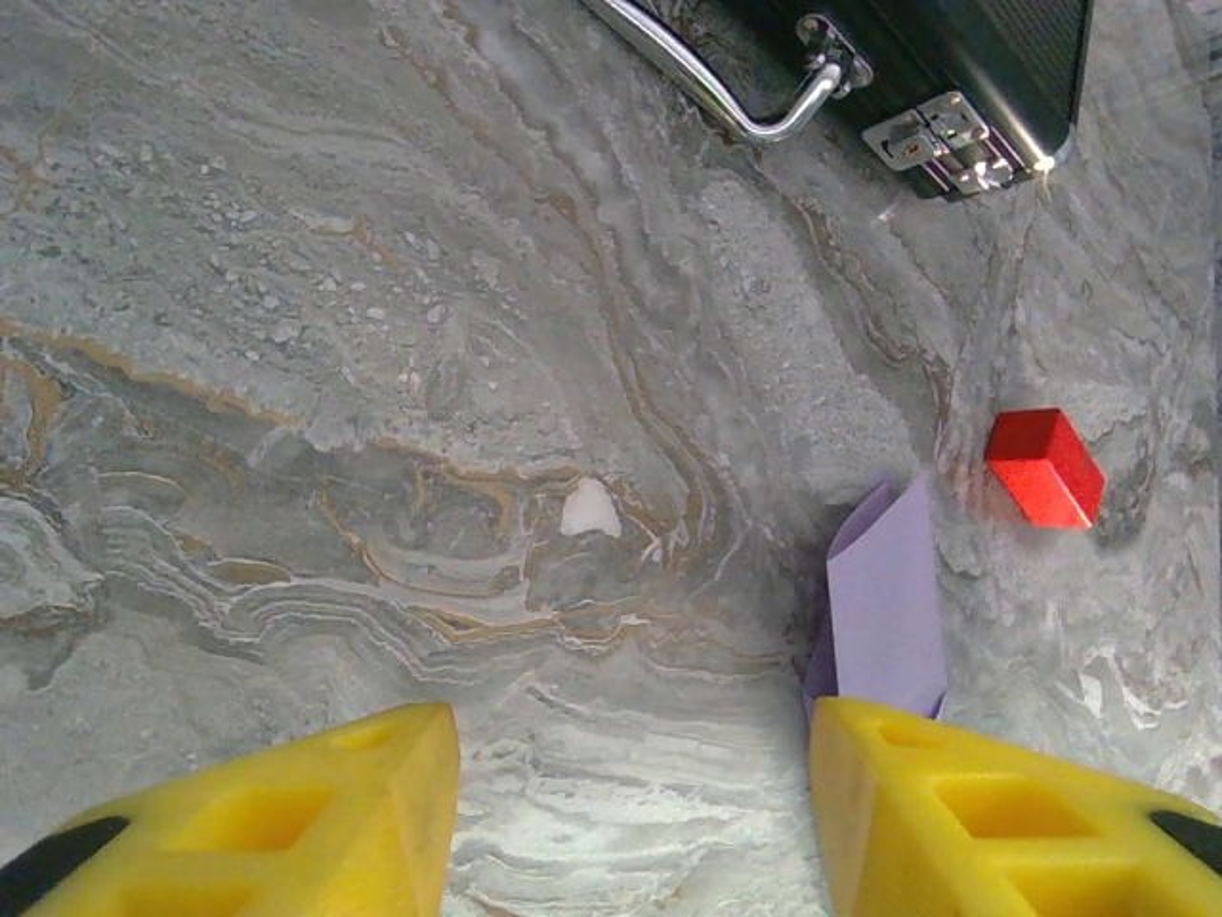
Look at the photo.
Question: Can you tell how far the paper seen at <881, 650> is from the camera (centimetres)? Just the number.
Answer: 29.1

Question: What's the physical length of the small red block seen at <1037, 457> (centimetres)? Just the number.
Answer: 6.8

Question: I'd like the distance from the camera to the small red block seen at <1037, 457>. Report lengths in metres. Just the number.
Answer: 0.342

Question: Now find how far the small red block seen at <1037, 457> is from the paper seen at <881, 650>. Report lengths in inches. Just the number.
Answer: 5.1

